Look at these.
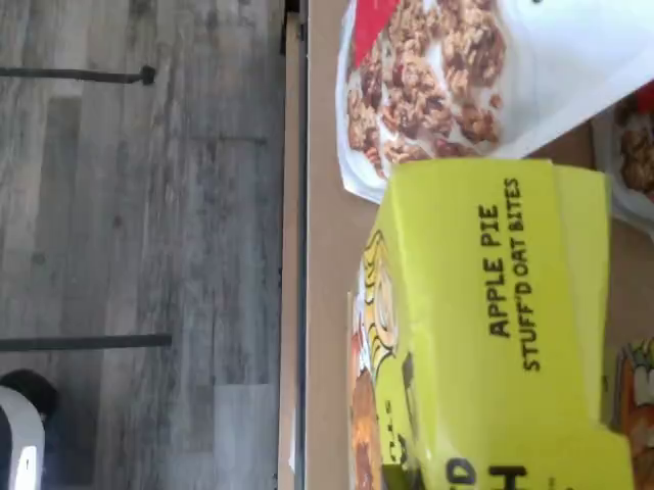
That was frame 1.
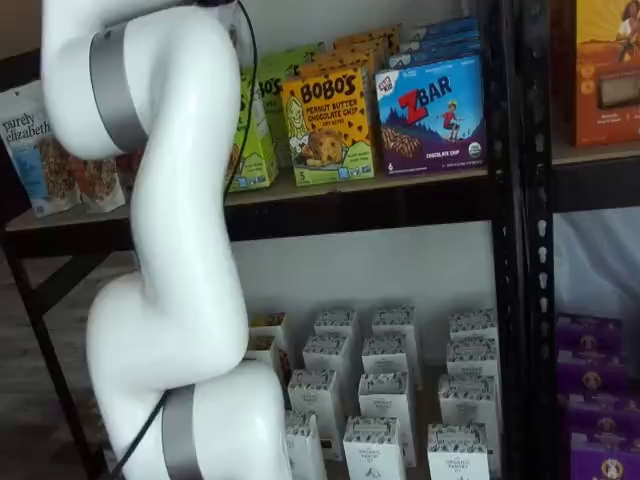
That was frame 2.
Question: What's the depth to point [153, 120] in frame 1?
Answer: 107.5 cm

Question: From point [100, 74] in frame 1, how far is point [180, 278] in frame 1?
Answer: 39.8 cm

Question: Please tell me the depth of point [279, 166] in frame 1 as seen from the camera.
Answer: 107.9 cm

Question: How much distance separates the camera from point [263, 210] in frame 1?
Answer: 105.5 cm

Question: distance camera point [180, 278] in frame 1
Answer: 101.0 cm

